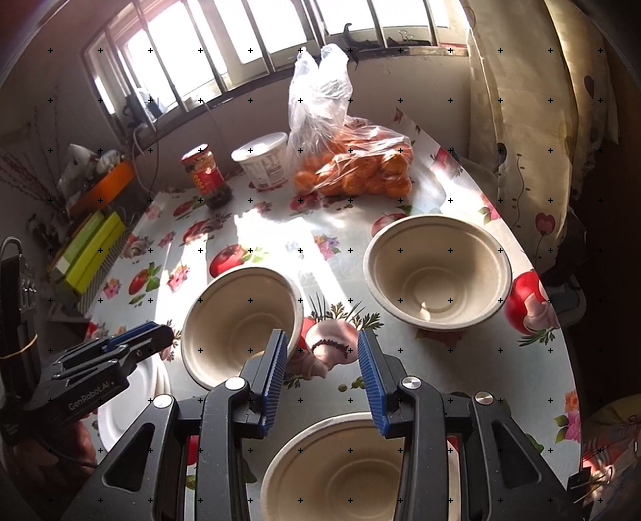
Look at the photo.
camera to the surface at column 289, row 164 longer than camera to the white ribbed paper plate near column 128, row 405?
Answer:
yes
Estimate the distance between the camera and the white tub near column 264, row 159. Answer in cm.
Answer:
41.6 cm
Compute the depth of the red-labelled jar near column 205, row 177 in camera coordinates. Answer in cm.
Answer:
43.8 cm
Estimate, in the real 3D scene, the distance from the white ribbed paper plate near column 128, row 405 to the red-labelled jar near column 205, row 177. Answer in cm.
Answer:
43.4 cm
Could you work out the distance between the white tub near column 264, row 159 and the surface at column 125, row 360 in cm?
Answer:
40.2 cm
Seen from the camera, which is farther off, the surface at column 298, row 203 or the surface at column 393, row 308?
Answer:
the surface at column 298, row 203
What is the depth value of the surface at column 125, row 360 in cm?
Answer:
11.7 cm
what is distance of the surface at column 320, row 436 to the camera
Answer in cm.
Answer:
13.7 cm
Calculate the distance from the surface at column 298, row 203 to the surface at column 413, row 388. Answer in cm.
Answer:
36.9 cm
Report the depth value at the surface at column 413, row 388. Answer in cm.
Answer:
7.5 cm
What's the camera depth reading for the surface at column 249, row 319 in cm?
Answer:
26.3 cm
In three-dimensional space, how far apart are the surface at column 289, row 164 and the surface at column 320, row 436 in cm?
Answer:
37.5 cm
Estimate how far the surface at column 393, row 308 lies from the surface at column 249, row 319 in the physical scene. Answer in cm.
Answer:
16.2 cm
